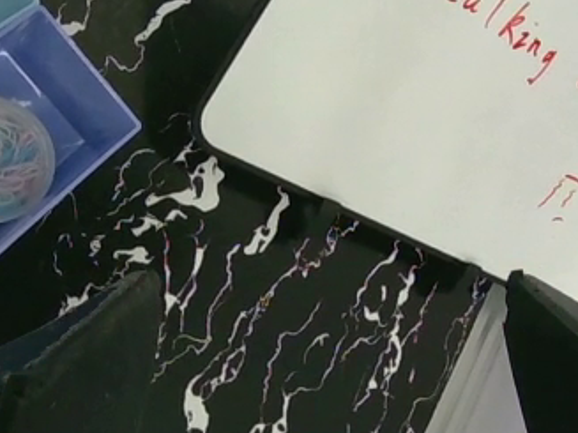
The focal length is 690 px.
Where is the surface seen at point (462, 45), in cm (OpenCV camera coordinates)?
(11.1, -11.0, 43.4)

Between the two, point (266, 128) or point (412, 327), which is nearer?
point (266, 128)

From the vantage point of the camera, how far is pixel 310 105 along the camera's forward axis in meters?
0.43

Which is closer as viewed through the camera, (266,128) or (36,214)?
(36,214)

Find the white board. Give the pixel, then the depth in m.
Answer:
(471, 50), 0.438 m

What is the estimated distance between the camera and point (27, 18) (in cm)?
33.5

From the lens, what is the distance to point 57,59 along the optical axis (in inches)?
13.82

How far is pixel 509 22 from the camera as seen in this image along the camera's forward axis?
43.4 centimetres

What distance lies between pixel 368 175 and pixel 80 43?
0.654ft

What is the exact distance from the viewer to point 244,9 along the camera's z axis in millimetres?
478

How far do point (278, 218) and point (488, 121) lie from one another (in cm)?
16.0

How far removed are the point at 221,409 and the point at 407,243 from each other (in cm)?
17.8

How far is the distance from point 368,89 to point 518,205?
0.558 feet

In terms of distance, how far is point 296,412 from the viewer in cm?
47.2

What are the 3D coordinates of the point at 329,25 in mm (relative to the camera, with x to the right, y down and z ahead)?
(24, -112, 404)

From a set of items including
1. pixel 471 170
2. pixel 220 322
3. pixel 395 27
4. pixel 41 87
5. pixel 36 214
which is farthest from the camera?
pixel 471 170

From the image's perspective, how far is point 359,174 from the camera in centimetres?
46.6

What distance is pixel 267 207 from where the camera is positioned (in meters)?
0.47
